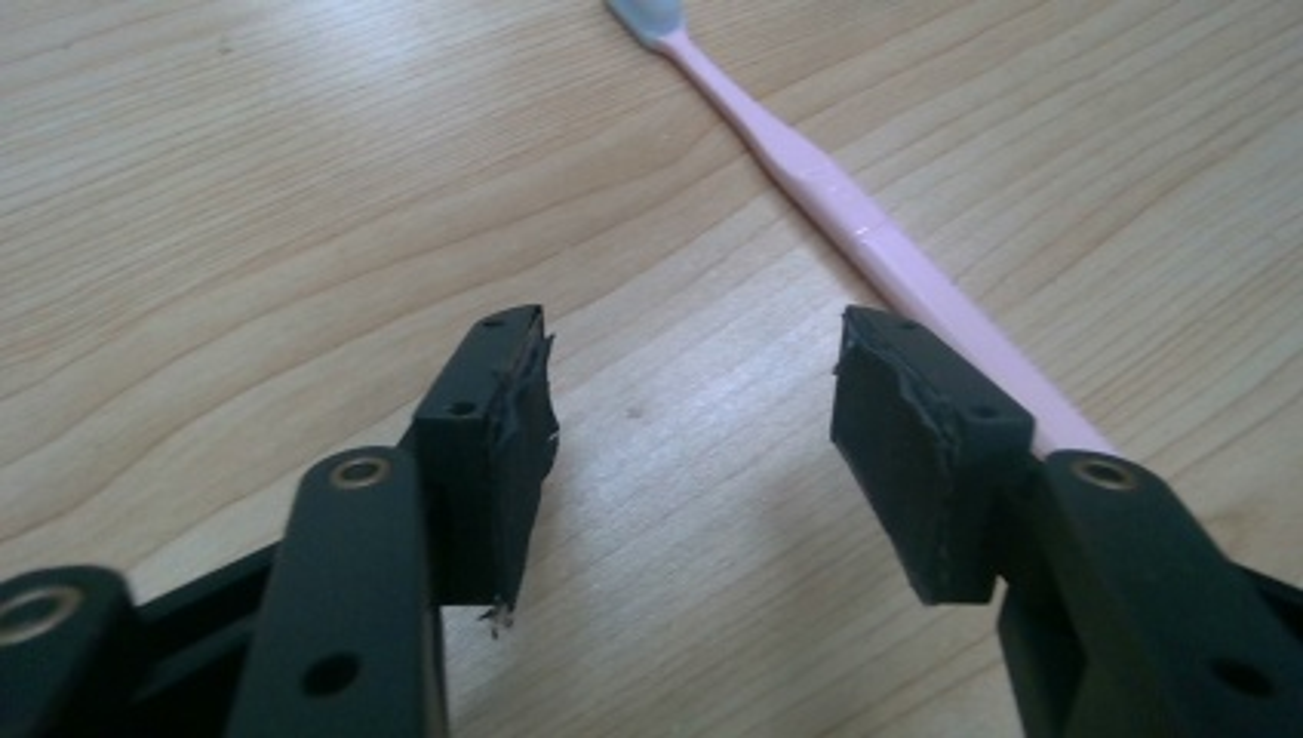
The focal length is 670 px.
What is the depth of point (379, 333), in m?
0.130
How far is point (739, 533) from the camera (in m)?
0.116
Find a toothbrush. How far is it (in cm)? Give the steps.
Pixel: (858, 232)
Opposite edges: (840, 248), (879, 209)
Span in the image = √((879 - 840)² + (248 - 209)²) = 55 px
Physical span ≈ 1.1 cm
Depth = focal length × physical span / span in the image = 670 × 1.1 / 55 = 13.4 cm
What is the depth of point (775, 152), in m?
0.151
